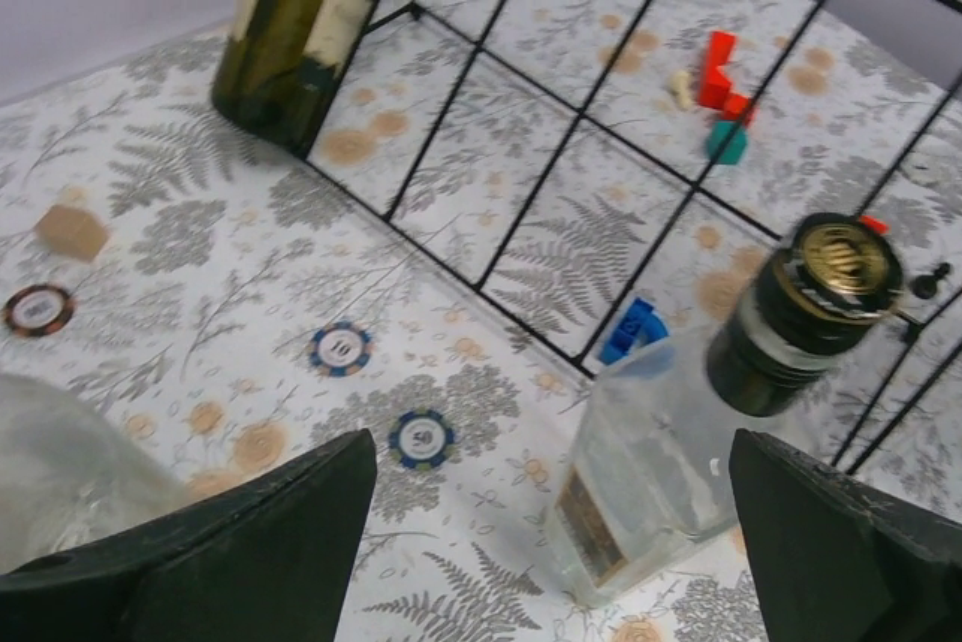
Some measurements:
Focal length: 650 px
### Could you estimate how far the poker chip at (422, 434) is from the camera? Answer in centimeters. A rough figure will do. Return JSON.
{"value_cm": 40}

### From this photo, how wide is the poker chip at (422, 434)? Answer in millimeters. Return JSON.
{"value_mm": 39}

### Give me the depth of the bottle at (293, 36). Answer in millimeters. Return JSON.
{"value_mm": 422}

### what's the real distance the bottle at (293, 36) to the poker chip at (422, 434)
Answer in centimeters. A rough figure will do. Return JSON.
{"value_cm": 28}

